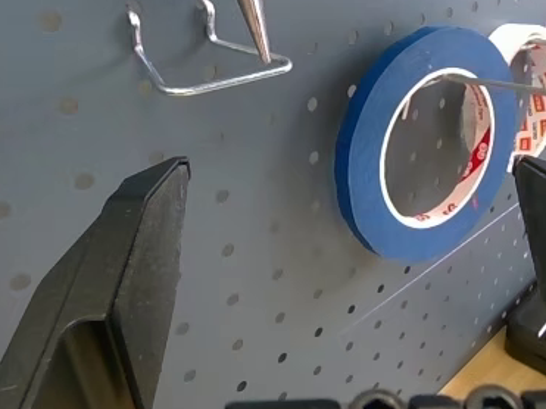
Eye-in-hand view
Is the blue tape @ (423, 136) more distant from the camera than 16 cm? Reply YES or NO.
YES

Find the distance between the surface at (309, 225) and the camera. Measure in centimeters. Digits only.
28.3

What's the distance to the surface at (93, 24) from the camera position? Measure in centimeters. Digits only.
18.1

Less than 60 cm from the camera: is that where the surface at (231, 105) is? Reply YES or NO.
YES

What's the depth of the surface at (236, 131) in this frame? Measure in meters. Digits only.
0.232

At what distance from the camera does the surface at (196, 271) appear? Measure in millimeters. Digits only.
242

